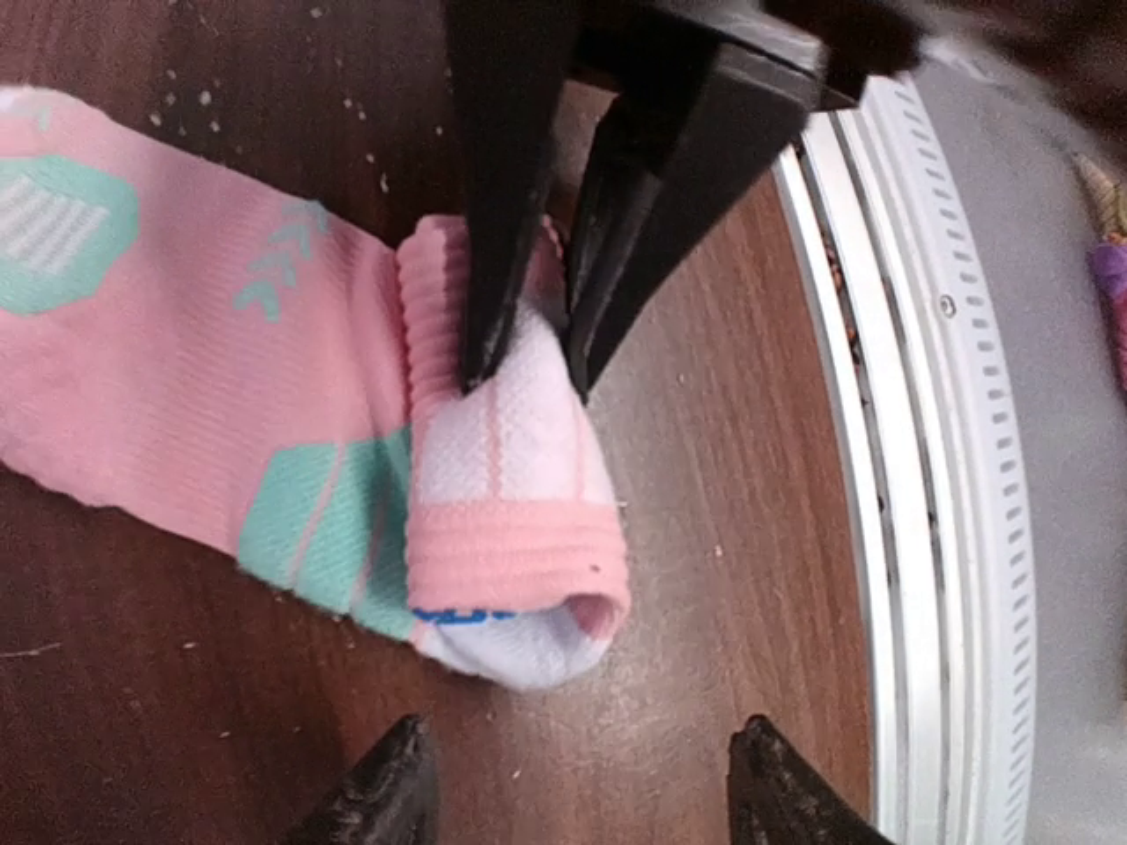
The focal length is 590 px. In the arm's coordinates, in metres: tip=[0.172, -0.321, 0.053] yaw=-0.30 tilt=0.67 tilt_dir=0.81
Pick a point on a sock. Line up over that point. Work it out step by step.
Sock: at (208, 374)
Spot straight below the gripper: (520, 684)
Error right in the image ~ -0.076 m
Error up in the image ~ 0.070 m
Image right, in the arm's axes = (cos(yaw), sin(yaw)) = (cos(-0.30), sin(-0.30)) = (0.955, -0.296)
Image up, in the arm's axes = (-sin(yaw), cos(yaw)) = (0.296, 0.955)
Move = error right * image right + error up * image up = -0.076 * (0.955, -0.296) + 0.070 * (0.296, 0.955) = (-0.052, 0.089) m
New position = tip + move = (0.172, -0.321) + (-0.052, 0.089) = (0.120, -0.232) m
Length of the move = sqrt((-0.052)**2 + 0.089**2) = 0.103 m
Lined up before moving (within 0.02 m)? 0.103 >= 0.02, so no
